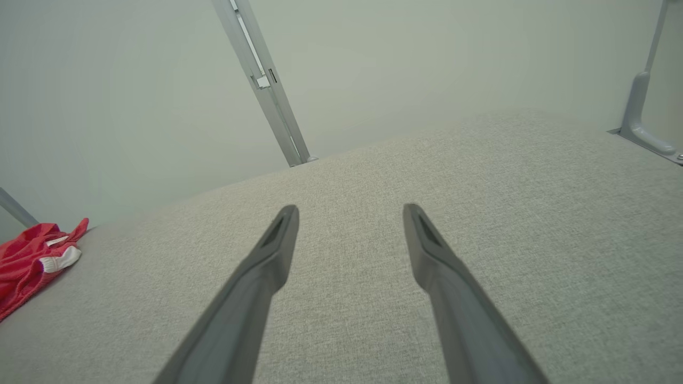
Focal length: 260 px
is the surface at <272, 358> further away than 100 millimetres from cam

Yes.

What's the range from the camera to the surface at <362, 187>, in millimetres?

344 millimetres.

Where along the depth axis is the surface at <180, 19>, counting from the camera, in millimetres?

593 millimetres.

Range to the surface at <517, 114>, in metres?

0.425 metres.

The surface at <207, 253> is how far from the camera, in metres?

0.319 metres.

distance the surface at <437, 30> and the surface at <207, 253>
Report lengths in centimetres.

67.9 centimetres.

